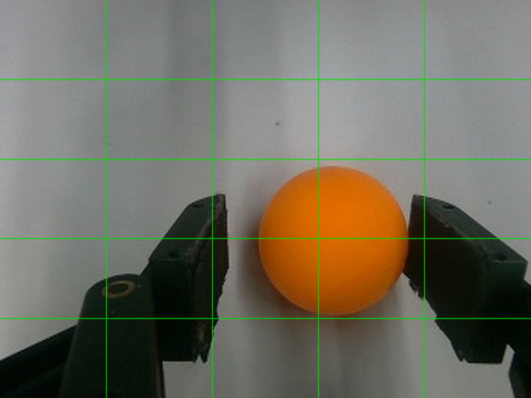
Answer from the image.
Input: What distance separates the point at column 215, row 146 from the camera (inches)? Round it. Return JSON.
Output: {"result_in": 5}
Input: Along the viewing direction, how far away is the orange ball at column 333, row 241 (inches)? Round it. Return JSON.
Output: {"result_in": 3}
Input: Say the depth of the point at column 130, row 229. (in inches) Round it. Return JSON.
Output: {"result_in": 5}
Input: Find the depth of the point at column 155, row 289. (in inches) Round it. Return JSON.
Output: {"result_in": 3}
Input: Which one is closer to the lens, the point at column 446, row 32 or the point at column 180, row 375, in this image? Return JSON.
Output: {"result": "point at column 180, row 375"}
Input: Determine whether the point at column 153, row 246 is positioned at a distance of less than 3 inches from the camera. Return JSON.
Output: {"result": false}
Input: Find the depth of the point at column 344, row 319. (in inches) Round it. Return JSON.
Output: {"result_in": 4}
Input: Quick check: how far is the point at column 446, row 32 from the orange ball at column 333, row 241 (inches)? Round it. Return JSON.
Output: {"result_in": 4}
